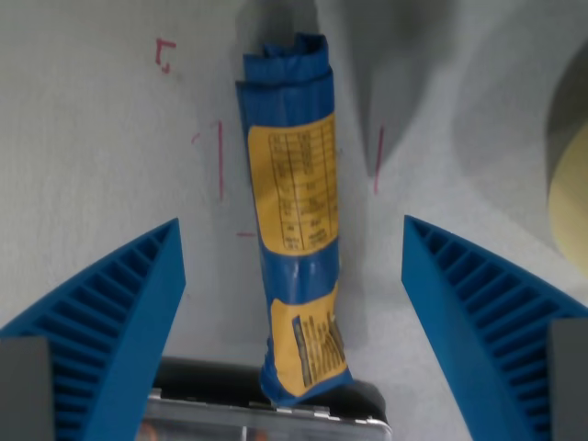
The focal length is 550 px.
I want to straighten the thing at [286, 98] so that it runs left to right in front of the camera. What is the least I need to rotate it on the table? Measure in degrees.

84

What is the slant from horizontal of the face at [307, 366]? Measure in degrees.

9

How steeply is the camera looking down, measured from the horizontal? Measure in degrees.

66

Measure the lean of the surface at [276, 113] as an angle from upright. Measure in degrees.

64

